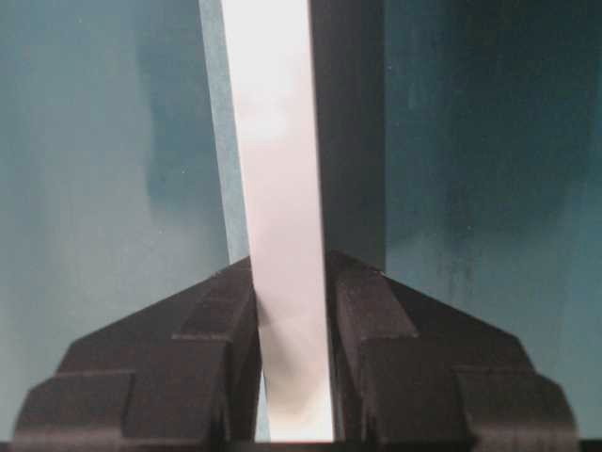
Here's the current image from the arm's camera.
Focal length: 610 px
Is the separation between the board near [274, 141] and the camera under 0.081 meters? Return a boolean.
false
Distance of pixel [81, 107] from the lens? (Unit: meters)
about 0.157 meters
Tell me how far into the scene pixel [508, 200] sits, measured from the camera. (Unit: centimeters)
about 16.3 centimeters
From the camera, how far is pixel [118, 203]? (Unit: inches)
about 6.6 inches
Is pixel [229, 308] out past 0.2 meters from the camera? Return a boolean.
false
